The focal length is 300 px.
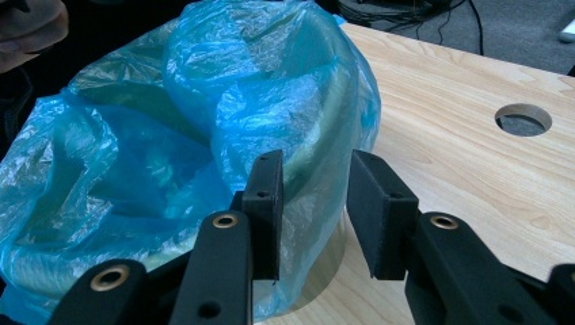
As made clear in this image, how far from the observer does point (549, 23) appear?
48.45 inches

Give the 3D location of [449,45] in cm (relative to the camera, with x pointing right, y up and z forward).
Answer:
(73.7, 53.0, 132.7)

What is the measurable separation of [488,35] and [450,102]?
125.1 centimetres

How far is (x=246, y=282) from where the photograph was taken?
0.170 feet

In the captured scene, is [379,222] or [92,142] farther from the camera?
[92,142]

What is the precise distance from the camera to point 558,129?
0.989 feet

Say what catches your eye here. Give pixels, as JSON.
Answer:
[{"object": "blue bag", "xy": [204, 122]}]

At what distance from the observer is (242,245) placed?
0.06 m

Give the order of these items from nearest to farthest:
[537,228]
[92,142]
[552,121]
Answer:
[92,142] < [537,228] < [552,121]

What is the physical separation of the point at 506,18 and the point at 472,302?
1.74 meters

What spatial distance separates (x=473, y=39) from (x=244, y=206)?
1.59 meters

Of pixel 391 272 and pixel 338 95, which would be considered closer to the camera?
pixel 391 272

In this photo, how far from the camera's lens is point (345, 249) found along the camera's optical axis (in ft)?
0.95

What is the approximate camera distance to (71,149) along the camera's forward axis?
0.611 ft

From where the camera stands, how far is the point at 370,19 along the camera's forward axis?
1.54m

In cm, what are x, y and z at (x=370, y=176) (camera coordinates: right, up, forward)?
(2.4, -0.4, 8.4)

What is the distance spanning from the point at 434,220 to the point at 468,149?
297 millimetres

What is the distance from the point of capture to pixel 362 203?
0.09 m
